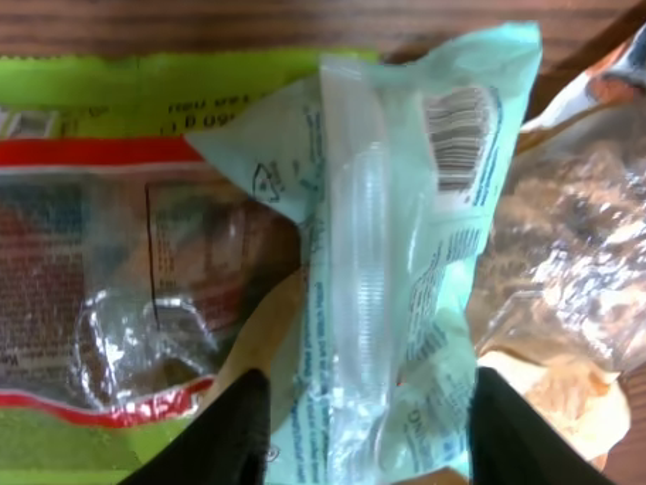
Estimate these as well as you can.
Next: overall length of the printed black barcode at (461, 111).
About 21 mm.
